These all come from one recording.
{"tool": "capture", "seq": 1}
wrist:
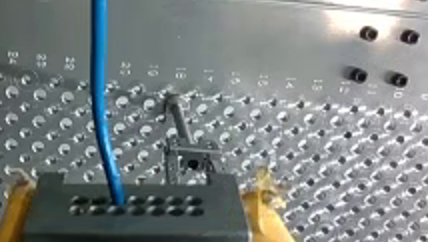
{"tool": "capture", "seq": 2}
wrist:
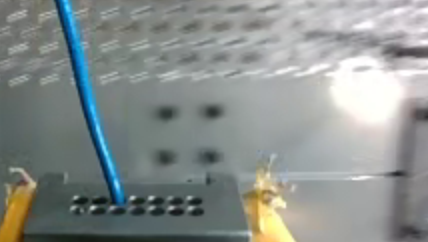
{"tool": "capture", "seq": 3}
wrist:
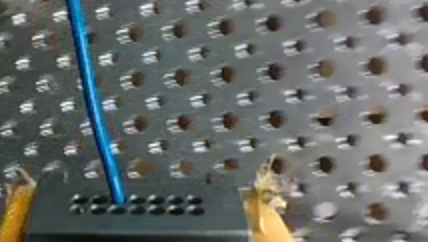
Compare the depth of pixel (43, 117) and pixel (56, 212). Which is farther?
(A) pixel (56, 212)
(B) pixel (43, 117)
(B)

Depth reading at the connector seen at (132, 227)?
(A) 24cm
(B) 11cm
(B)

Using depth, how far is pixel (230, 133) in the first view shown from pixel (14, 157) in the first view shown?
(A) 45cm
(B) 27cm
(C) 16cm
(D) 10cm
(C)

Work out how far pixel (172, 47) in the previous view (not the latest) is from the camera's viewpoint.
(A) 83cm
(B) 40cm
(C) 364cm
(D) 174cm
(B)

